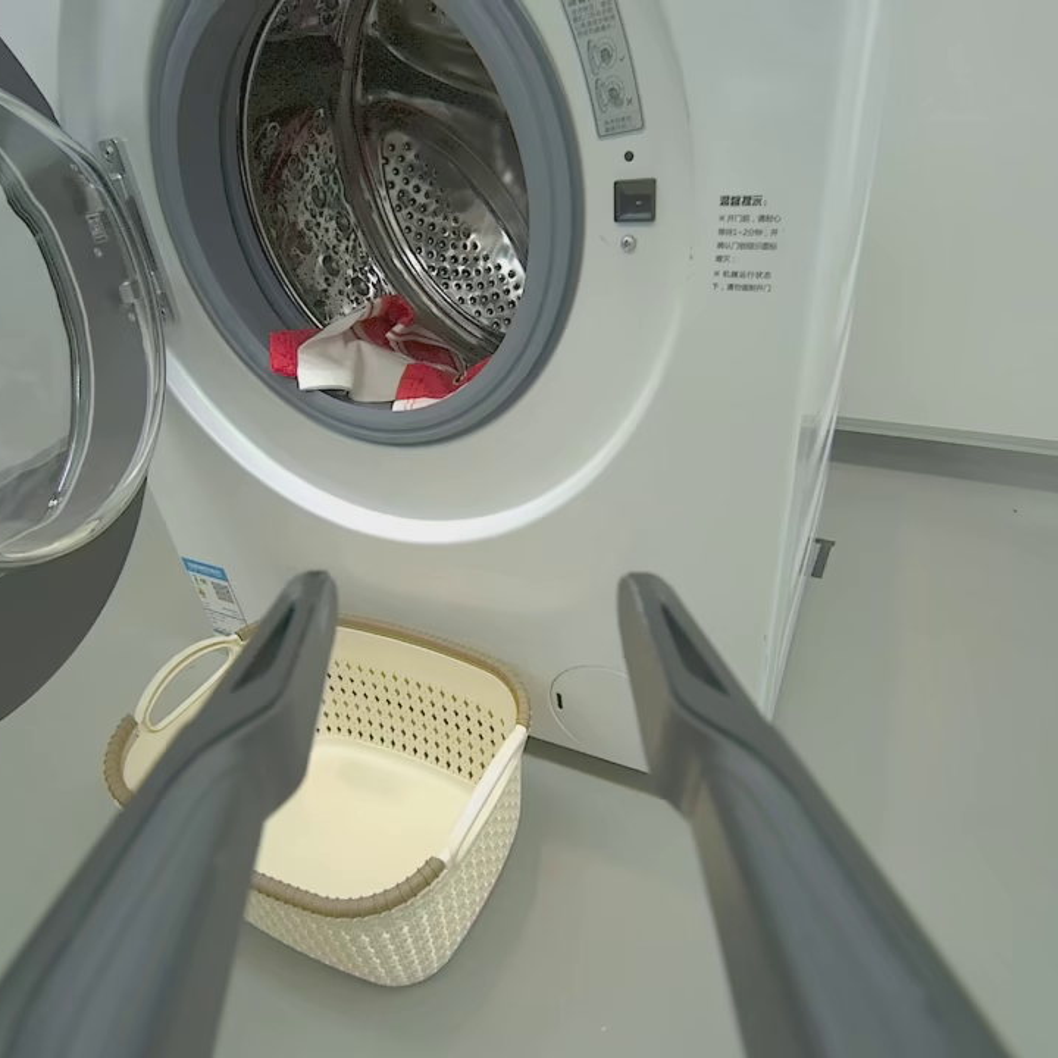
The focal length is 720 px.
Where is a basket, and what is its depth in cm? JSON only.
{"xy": [385, 842], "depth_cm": 58.7}
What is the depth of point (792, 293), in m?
0.341
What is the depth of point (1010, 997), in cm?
43.3
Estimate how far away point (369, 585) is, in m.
0.611
